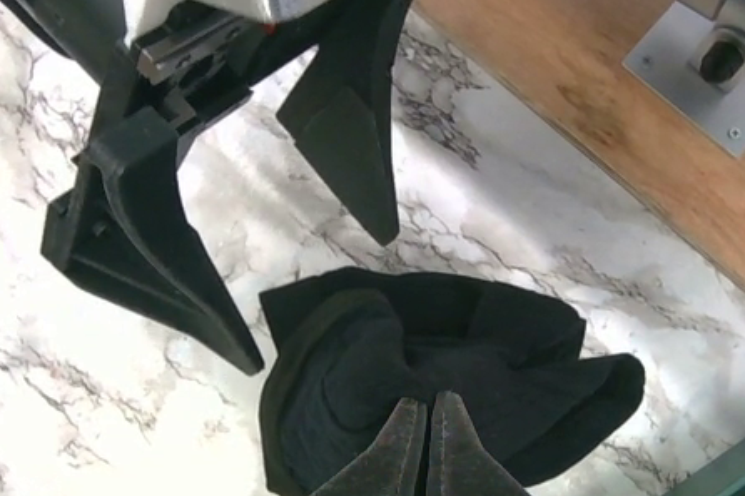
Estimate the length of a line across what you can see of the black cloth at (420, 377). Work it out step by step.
Real span ≈ 16.6 cm
Endpoints: (264, 388), (639, 364)
Span in the image = √((639 − 264)² + (388 − 364)²) = 376 px
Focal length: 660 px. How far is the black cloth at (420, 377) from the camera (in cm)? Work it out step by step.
Depth = focal length × real span / span in the image = 660 × 16.6 / 376 = 29.1 cm
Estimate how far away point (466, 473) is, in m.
0.095
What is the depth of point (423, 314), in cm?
40.7
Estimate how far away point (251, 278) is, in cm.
41.8
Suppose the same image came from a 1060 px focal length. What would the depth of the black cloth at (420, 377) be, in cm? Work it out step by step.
Depth = focal length × real span / span in the image = 1060 × 16.6 / 376 = 46.8 cm
